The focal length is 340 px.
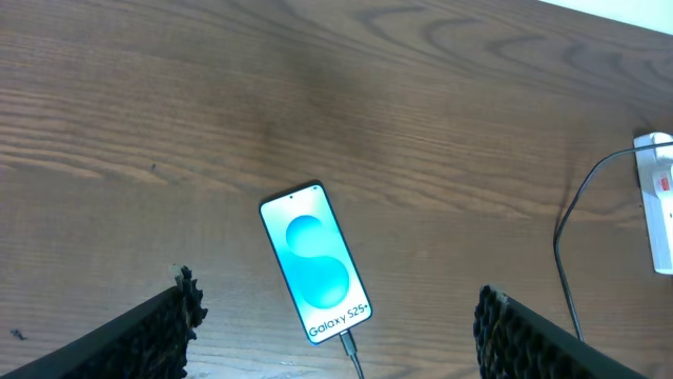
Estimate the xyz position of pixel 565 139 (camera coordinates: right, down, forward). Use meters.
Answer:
(0.329, -0.073, 0.493)

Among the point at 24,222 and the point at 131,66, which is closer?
the point at 24,222

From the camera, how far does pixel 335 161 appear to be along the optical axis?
0.40m

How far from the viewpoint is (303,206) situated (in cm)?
37.4

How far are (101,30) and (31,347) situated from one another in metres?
0.33

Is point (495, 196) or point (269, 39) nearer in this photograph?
point (269, 39)

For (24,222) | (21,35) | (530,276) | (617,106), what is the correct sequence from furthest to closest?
(617,106) → (530,276) → (21,35) → (24,222)

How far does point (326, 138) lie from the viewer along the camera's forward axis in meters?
0.41

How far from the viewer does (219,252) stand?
0.35m

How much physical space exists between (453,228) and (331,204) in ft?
0.51

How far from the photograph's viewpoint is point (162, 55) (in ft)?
1.25

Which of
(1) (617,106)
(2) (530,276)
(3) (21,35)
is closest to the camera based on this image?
(3) (21,35)

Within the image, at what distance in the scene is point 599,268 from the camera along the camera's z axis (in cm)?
46.2

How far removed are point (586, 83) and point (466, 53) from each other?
0.688ft

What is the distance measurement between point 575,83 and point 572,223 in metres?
0.22

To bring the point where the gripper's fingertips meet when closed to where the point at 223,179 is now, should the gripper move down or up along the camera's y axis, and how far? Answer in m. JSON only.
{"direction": "up", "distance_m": 0.045}

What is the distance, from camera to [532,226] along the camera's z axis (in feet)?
1.48

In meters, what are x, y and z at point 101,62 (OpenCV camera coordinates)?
(-0.257, -0.137, 0.365)

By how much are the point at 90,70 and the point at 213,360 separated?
0.33 metres

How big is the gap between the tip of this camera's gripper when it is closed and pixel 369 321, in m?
0.30

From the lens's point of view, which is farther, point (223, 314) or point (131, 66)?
point (131, 66)

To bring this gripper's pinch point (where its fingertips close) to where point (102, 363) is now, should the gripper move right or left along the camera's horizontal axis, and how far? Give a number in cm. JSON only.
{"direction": "left", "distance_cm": 4.3}

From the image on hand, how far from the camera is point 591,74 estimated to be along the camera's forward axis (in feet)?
1.75

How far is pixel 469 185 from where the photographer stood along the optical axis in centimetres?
44.0

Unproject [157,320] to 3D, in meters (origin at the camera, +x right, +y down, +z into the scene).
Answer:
(-0.043, 0.031, 0.080)

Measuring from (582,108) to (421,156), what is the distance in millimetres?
288

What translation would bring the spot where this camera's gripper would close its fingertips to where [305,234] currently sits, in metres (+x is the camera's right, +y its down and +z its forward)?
(-0.035, 0.014, 0.274)
